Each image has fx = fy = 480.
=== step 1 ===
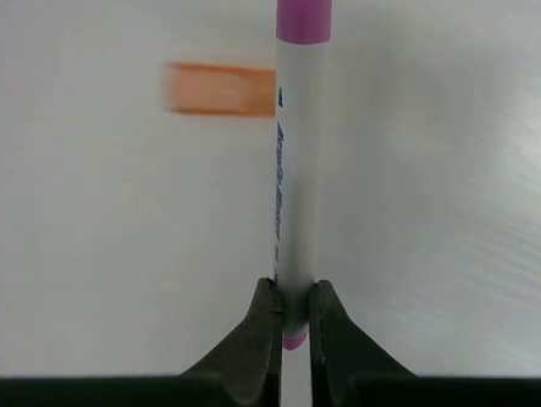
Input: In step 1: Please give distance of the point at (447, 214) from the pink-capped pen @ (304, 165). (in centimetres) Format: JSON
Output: {"answer_cm": 12.1}
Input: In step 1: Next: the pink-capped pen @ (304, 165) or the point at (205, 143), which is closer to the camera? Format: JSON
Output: {"answer": "pink-capped pen @ (304, 165)"}
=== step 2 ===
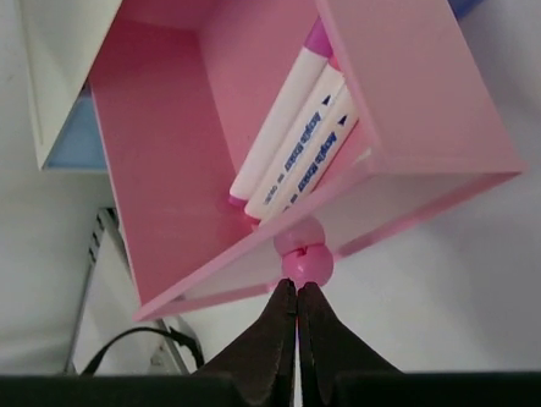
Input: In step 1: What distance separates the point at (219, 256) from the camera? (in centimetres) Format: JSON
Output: {"answer_cm": 27.1}
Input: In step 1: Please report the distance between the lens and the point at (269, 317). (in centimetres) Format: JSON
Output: {"answer_cm": 11.0}
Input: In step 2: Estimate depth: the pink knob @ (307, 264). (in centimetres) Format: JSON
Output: {"answer_cm": 16.5}
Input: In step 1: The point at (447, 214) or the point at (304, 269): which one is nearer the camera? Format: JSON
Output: {"answer": "point at (304, 269)"}
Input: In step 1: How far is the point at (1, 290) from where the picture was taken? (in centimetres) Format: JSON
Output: {"answer_cm": 34.1}
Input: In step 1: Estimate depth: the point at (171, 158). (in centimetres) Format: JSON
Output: {"answer_cm": 26.9}
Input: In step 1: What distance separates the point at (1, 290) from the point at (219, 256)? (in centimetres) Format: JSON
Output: {"answer_cm": 17.4}
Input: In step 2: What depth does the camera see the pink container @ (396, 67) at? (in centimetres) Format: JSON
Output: {"answer_cm": 12.0}
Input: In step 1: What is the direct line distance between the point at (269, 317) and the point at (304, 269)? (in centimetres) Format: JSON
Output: {"answer_cm": 3.3}
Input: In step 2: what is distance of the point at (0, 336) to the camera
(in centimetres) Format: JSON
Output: {"answer_cm": 77.0}
